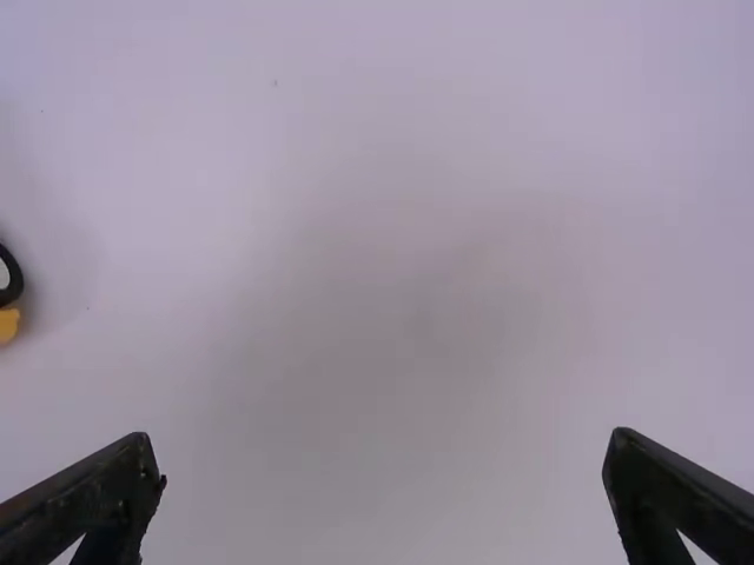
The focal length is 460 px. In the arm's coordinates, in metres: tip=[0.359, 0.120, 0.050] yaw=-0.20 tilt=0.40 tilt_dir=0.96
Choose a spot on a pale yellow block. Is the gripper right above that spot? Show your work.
Pale yellow block: at (8, 317)
Spot straight below the gripper: (345, 360)
Offset right in the image ≈ -0.109 m
Offset up in the image ≈ 0.023 m
Image right, in the arm's axes = (cos(yaw), sin(yaw)) = (cos(-0.20), sin(-0.20)) = (0.980, -0.199)
Image up, in the arm's axes = (-sin(yaw), cos(yaw)) = (0.199, 0.980)
Move = offset right × image right + offset up × image up = -0.109 × (0.980, -0.199) + 0.023 × (0.199, 0.980) = (-0.102, 0.044) m
Target = tip + move = (0.359, 0.120) + (-0.102, 0.044) = (0.257, 0.164) m
Distance to move = √((-0.102)² + 0.044²) = 0.111 m
Lined up (within 0.02 m)? 0.111 ≥ 0.02, so no
